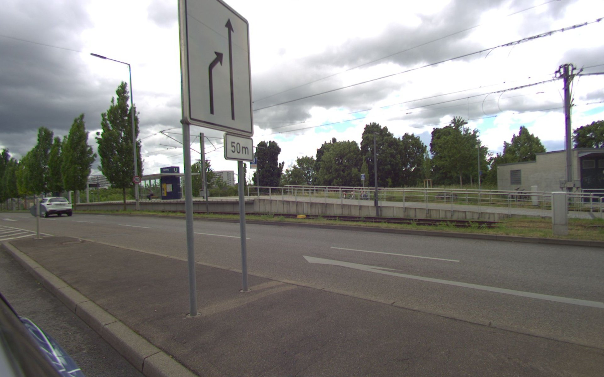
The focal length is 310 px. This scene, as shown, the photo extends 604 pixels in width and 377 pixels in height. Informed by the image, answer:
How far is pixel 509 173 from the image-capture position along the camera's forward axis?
96.1ft

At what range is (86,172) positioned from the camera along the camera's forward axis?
32431mm

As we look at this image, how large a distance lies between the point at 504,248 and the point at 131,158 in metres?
26.2

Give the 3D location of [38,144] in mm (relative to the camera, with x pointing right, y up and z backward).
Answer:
(-32312, 5258, -39161)

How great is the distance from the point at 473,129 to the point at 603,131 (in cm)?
2378

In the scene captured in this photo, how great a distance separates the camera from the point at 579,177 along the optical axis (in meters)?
22.4

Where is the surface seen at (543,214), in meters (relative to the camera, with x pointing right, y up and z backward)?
(10.60, -1.14, -13.49)

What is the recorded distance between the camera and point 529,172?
26.9 meters

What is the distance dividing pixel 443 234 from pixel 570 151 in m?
15.7

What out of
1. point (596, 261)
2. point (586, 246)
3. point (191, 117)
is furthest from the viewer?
point (586, 246)

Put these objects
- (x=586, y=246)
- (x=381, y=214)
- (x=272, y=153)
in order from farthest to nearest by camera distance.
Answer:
(x=272, y=153) → (x=381, y=214) → (x=586, y=246)

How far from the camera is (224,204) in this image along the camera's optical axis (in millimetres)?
26278

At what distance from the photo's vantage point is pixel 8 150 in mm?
57606

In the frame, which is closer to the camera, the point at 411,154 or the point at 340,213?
the point at 340,213

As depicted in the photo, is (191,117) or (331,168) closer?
(191,117)

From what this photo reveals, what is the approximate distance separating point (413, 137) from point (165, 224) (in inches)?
1610

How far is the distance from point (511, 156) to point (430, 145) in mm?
9266

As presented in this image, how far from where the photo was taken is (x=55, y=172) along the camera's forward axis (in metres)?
34.9

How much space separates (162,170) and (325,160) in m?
21.8

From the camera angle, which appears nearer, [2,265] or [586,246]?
[2,265]

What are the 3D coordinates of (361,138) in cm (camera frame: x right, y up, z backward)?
(973, 730, -4768)

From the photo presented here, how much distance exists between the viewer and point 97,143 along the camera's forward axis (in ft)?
82.5

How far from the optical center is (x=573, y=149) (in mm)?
18804
